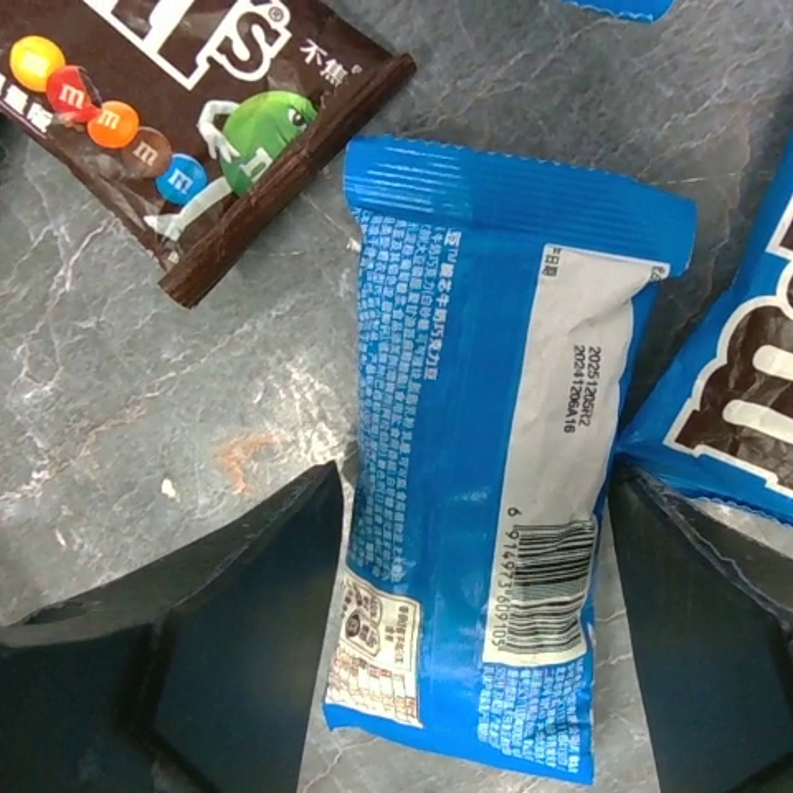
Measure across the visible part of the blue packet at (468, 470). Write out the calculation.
True size ≈ 12.4 cm
Endpoints: (416, 745), (527, 159)
Size in the image = sqrt((527 - 416)^2 + (745 - 159)^2) = 596 px
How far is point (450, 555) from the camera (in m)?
0.135
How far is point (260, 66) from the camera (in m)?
0.128
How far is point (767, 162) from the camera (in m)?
0.134
